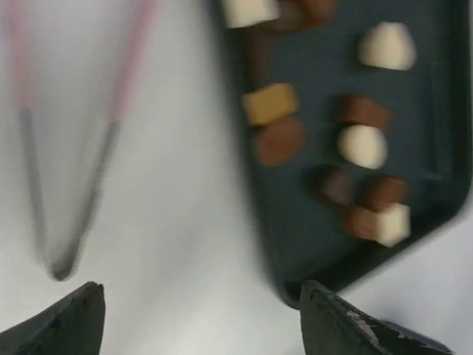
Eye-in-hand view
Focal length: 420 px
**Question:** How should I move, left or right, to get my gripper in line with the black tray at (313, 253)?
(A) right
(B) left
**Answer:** (A)

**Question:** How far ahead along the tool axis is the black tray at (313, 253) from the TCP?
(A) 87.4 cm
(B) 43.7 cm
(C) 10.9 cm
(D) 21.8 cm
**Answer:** (C)

